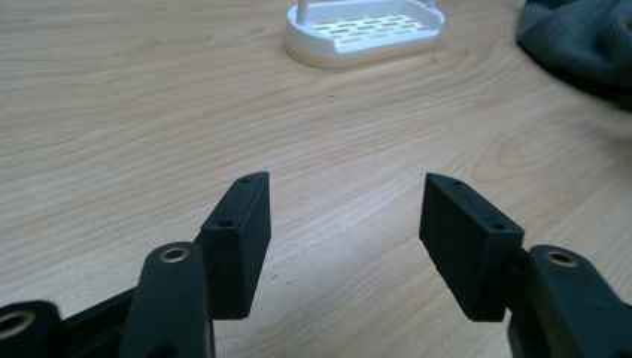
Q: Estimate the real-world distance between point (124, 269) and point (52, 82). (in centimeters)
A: Roughly 15.0 cm.
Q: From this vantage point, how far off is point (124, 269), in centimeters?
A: Roughly 13.2 cm.
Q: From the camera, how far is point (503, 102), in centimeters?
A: Roughly 27.0 cm.
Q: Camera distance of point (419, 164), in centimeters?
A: Roughly 20.1 cm.
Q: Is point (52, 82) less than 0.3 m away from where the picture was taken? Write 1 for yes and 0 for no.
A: 1
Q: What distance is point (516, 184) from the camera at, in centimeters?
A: Roughly 20.2 cm.
